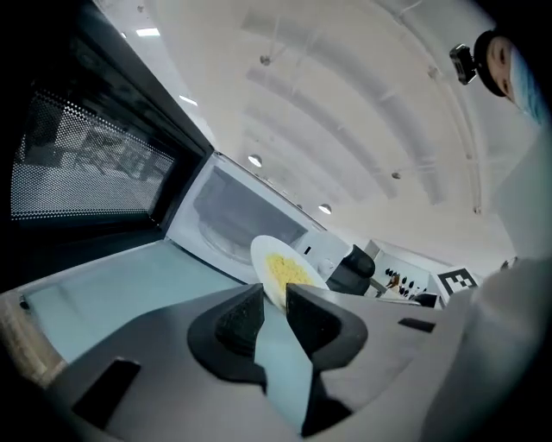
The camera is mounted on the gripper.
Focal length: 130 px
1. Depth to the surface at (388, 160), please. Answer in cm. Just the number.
248.5
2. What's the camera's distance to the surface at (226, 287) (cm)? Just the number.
28.5
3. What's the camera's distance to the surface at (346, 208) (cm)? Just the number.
491.2
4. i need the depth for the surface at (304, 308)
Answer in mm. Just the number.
84
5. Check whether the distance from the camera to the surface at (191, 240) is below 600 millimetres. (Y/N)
Y
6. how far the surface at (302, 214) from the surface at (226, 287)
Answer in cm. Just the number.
26.0
